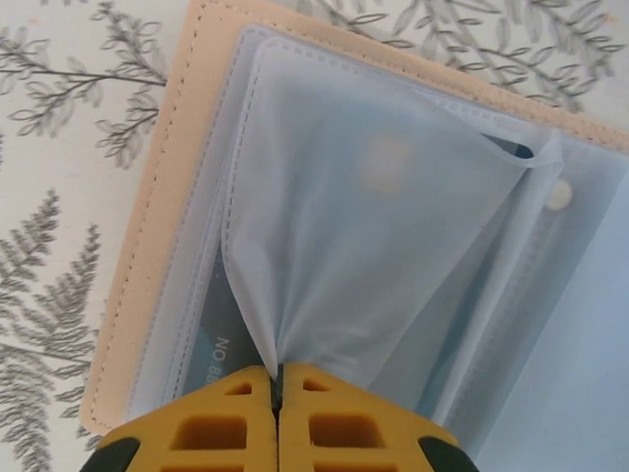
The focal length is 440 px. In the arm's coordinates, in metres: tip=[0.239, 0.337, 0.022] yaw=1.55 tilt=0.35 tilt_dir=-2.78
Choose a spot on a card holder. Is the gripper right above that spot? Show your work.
Card holder: pixel (158, 219)
Where the gripper would land: (283, 367)
Gap right in the image ≈ -0.029 m
Gap up in the image ≈ 0.035 m
Image right, in the arm's axes = (cos(yaw), sin(yaw)) = (cos(1.55), sin(1.55)) = (0.021, 1.000)
Image up, in the arm's axes = (-sin(yaw), cos(yaw)) = (-1.000, 0.021)
Move = gap right × image right + gap up × image up = -0.029 × (0.021, 1.000) + 0.035 × (-1.000, 0.021) = (-0.036, -0.028) m
Target = tip + move = (0.239, 0.337) + (-0.036, -0.028) = (0.203, 0.309) m
Distance to move = √((-0.036)² + (-0.028)²) = 0.046 m
Lined up (within 0.02 m)? 0.046 ≥ 0.02, so no
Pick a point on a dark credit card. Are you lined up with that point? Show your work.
Dark credit card: pixel (210, 353)
Where the gripper would land: (283, 367)
Gap right in the image ≈ -0.017 m
Gap up in the image ≈ 0.004 m
Image right, in the arm's axes = (cos(yaw), sin(yaw)) = (cos(1.55), sin(1.55)) = (0.021, 1.000)
Image up, in the arm's axes = (-sin(yaw), cos(yaw)) = (-1.000, 0.021)
Move = gap right × image right + gap up × image up = -0.017 × (0.021, 1.000) + 0.004 × (-1.000, 0.021) = (-0.004, -0.017) m
Target = tip + move = (0.239, 0.337) + (-0.004, -0.017) = (0.235, 0.320) m
Distance to move = √((-0.004)² + (-0.017)²) = 0.017 m
Lined up (within 0.02 m)? 0.017 < 0.02, so yes
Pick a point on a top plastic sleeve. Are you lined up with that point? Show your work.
Top plastic sleeve: pixel (363, 219)
Where the gripper would land: (283, 367)
Gap right in the image ≈ 0.017 m
Gap up in the image ≈ 0.036 m
Image right, in the arm's axes = (cos(yaw), sin(yaw)) = (cos(1.55), sin(1.55)) = (0.021, 1.000)
Image up, in the arm's axes = (-sin(yaw), cos(yaw)) = (-1.000, 0.021)
Move = gap right × image right + gap up × image up = 0.017 × (0.021, 1.000) + 0.036 × (-1.000, 0.021) = (-0.036, 0.018) m
Target = tip + move = (0.239, 0.337) + (-0.036, 0.018) = (0.203, 0.355) m
Distance to move = √((-0.036)² + 0.018²) = 0.040 m
Lined up (within 0.02 m)? 0.040 ≥ 0.02, so no
